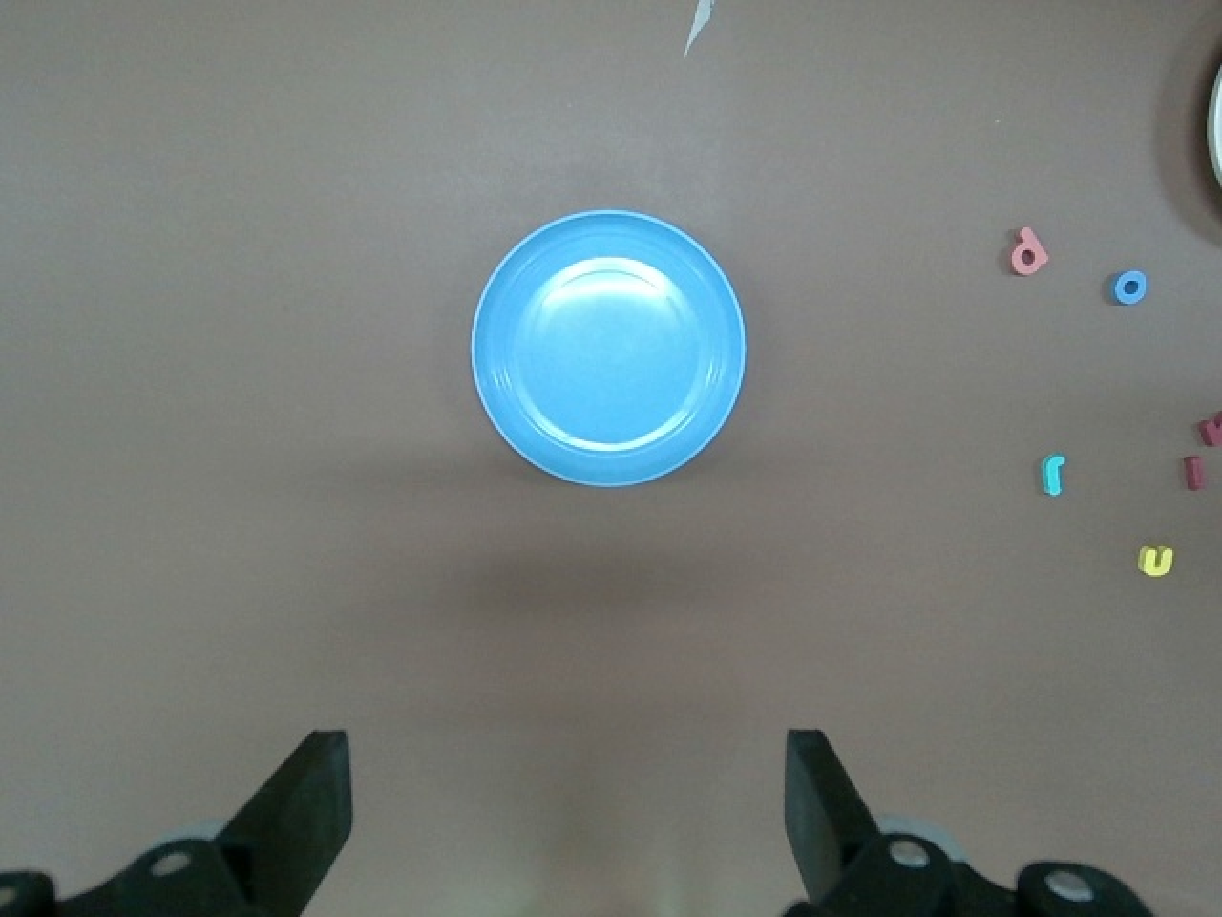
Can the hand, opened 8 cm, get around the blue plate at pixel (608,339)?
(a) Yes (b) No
b

